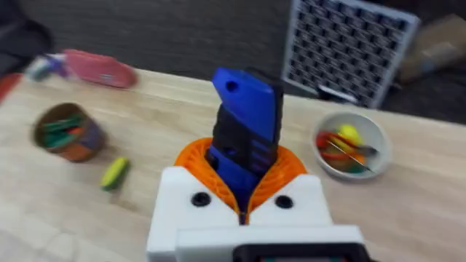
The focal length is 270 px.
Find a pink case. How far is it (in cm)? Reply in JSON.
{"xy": [97, 68], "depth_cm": 78.8}
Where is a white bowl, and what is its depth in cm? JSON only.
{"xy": [371, 132], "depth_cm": 57.6}
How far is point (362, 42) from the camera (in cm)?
143.8
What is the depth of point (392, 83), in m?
1.793
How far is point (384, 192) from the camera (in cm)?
56.8
